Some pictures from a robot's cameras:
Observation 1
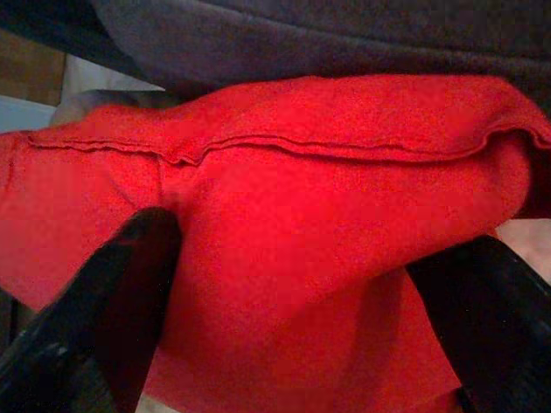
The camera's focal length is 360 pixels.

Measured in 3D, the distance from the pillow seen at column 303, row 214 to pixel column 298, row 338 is 3.2 centimetres.
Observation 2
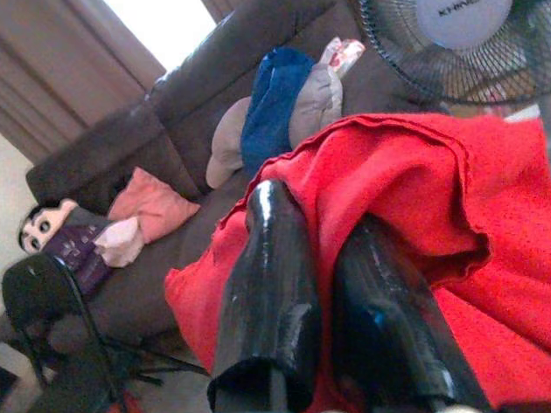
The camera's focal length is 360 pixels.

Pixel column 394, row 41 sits 54.0 centimetres from the camera.
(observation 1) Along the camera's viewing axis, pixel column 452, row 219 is 6.8 centimetres out.
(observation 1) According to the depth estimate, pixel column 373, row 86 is 8.6 centimetres from the camera.
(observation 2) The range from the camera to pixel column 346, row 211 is 6.7 centimetres.
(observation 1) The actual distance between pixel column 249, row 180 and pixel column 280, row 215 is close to 1.2 centimetres.
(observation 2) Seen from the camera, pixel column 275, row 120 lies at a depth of 95.5 centimetres.
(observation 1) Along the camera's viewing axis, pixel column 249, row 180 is 8.4 centimetres out.
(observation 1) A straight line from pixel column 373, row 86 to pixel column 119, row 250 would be 6.9 centimetres long.
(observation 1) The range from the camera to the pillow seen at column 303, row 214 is 7.6 centimetres.
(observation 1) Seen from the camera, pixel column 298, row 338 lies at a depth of 8.6 centimetres.
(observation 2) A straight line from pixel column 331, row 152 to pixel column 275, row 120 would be 90.2 centimetres long.
